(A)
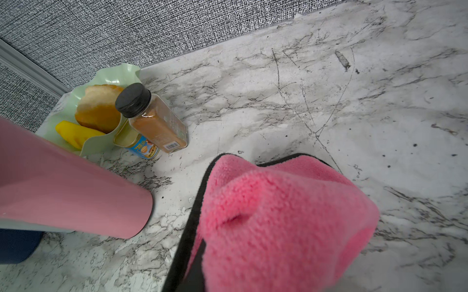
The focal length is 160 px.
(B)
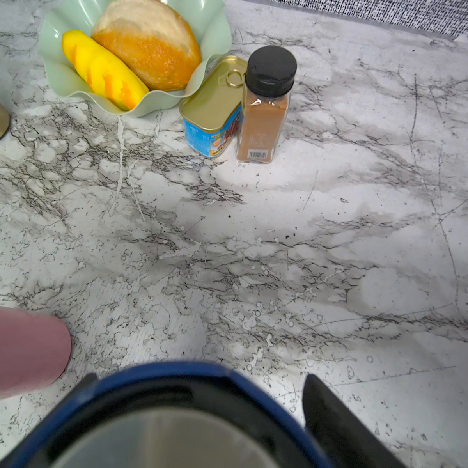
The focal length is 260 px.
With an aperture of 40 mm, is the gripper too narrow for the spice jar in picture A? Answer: yes
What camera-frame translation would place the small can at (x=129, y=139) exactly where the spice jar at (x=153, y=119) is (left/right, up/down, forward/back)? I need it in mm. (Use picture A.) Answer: right 57 mm, then up 22 mm, then back 42 mm
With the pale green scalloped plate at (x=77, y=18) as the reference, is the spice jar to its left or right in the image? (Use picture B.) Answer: right
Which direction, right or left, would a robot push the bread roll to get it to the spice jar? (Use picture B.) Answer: right
